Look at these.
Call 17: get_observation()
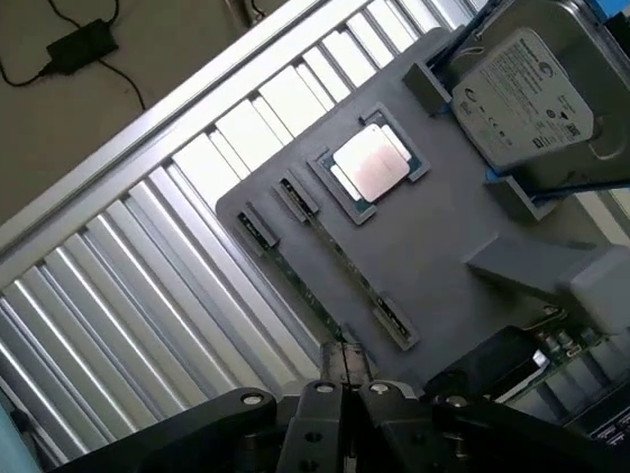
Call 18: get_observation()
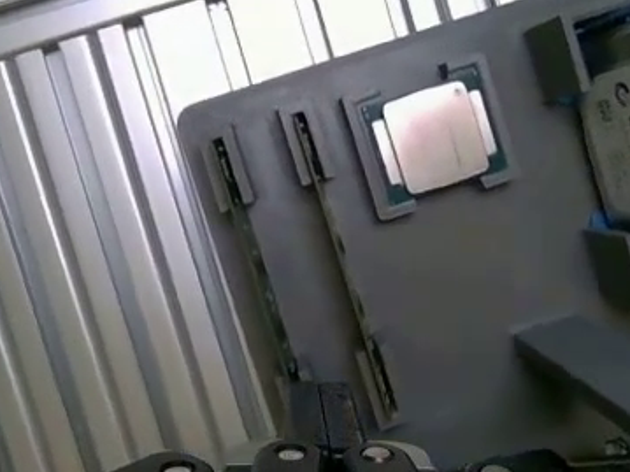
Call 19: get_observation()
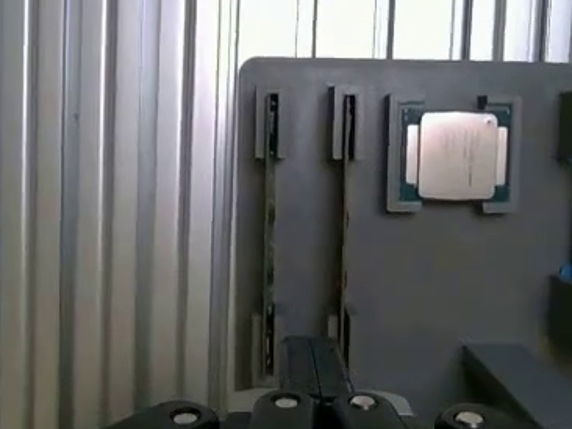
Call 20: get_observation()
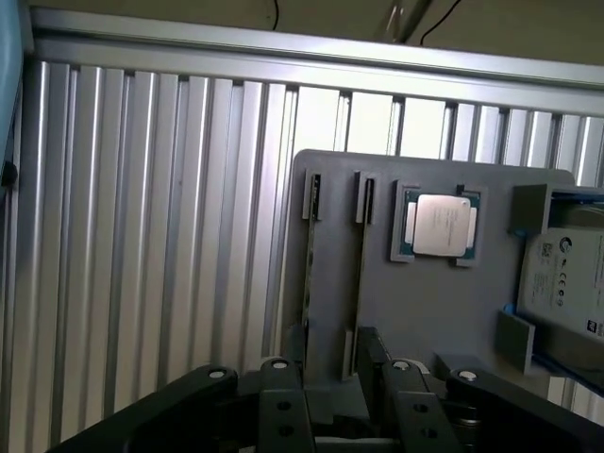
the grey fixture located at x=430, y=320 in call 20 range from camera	28cm.
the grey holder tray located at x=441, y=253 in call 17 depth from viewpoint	31cm.
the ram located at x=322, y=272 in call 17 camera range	31cm.
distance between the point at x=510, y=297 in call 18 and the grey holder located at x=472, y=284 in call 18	2cm.
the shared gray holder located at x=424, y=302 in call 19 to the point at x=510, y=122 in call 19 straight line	10cm.
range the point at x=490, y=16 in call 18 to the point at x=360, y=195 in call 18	10cm.
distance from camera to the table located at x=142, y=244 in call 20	28cm.
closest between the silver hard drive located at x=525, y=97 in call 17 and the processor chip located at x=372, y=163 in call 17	The silver hard drive.
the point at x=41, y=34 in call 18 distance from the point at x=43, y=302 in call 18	13cm.
